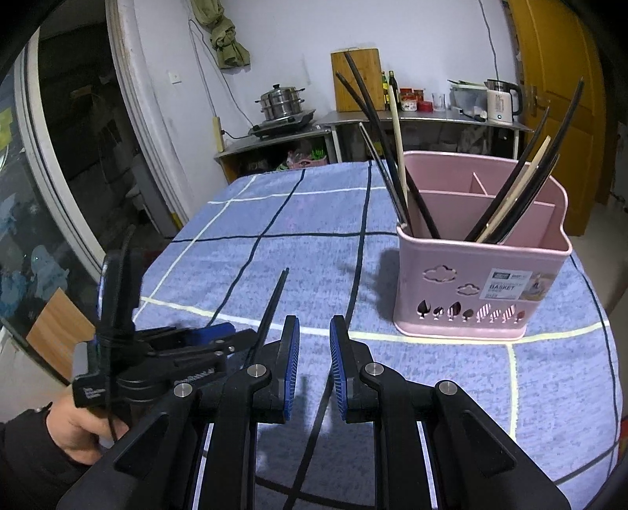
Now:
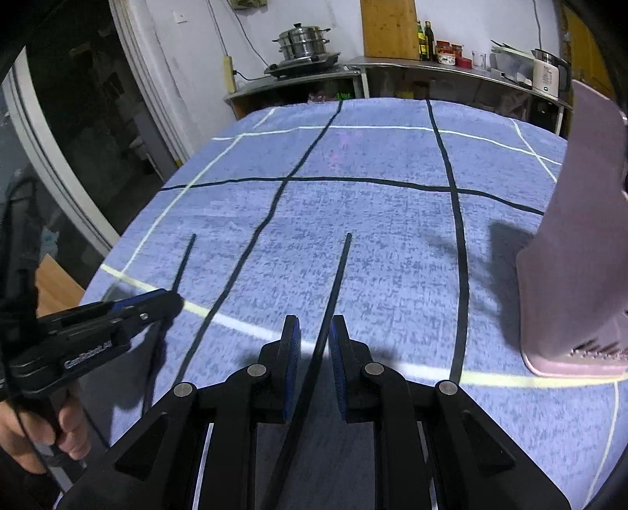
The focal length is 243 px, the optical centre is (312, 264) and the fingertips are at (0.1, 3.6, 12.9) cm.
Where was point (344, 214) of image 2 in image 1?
[292, 256]
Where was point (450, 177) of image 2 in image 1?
[363, 225]
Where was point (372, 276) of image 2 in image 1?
[302, 288]
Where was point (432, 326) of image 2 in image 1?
[332, 310]
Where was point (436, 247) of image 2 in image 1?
[342, 269]
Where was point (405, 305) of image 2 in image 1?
[319, 301]
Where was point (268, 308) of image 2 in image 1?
[247, 308]
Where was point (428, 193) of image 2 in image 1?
[345, 238]
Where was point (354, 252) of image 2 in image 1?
[294, 277]
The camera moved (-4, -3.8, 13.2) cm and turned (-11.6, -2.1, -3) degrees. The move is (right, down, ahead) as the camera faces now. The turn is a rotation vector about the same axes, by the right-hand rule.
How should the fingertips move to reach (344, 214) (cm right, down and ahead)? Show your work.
Match in image 1: (292, 256)
Lens distortion: small
Corrected for the turn = (292, 256) rotated by (11.6, 2.1, 3) degrees = (302, 205)
Parallax in x = 302 - 344 = -42 px
Pixels from centre = 302 - 312 = -10 px
Depth = (focal length × move right - pixels from centre × move ahead) / parallax = (243 × (-4) - (-10) × 13.2) / (-42) = (-972 - (-132)) / (-42) = -840 / (-42) = 20.0 cm
Right of the camera = (x - centre x) × depth / focal length = (344 - 312) × 20.0 / 243 = 2.6 cm
Down from the camera = (y - centre y) × depth / focal length = (214 - 264) × 20.0 / 243 = -4.1 cm
From the fingertips = (right, down, depth) - fingertips = (2.6, -4.1, 20.0) - (0.1, 3.6, 12.9) = (2.5, -7.7, 7.1) cm
Between the fingers? no
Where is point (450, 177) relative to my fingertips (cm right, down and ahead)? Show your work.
Match in image 1: (363, 225)
Lens distortion: too large to triangulate
Depth ≈ 19.5 cm
Right of the camera ≈ 13.4 cm
Down from the camera ≈ -8.4 cm
From the fingertips = (right, down, depth) - fingertips = (13.4, -8.4, 19.5) - (0.1, 3.6, 12.9) = (13.3, -12.0, 6.6) cm
Between the fingers? no
